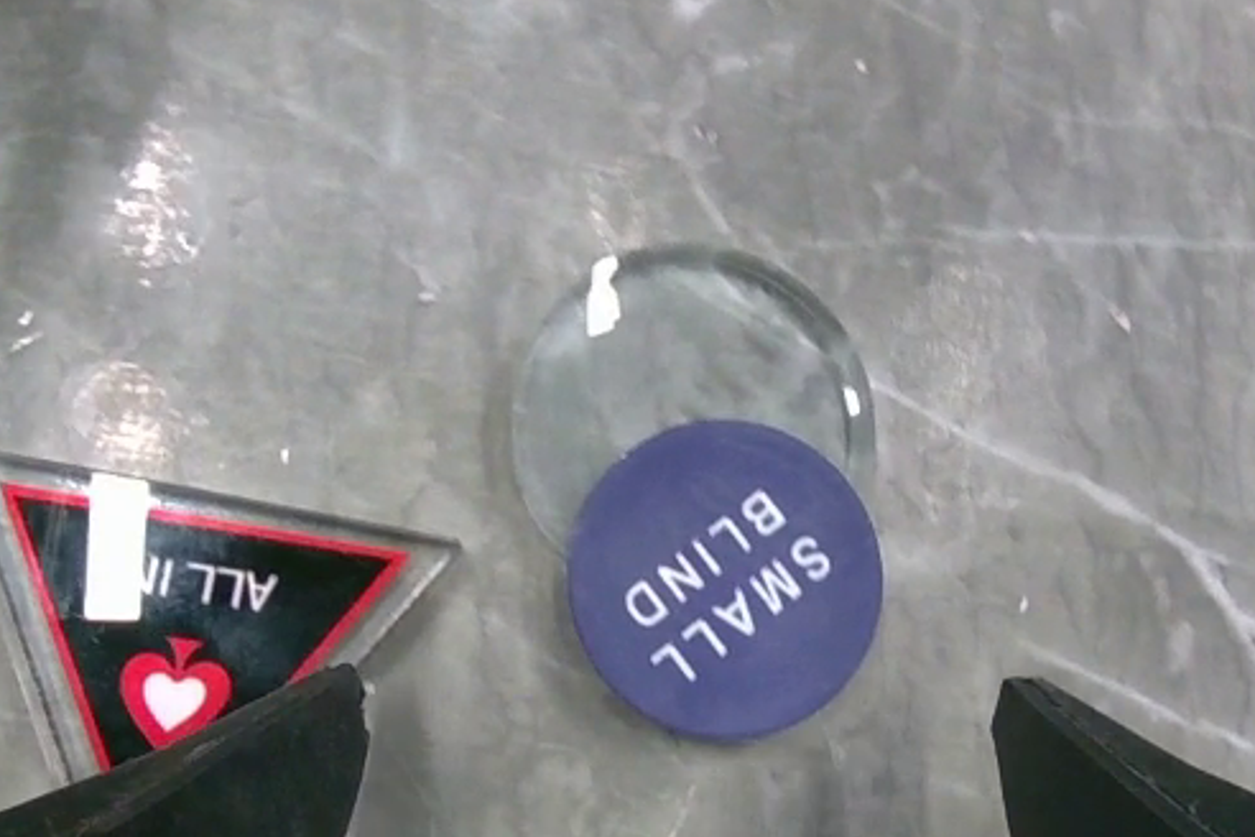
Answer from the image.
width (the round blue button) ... 47 millimetres
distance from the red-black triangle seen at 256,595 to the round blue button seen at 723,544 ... 68 millimetres
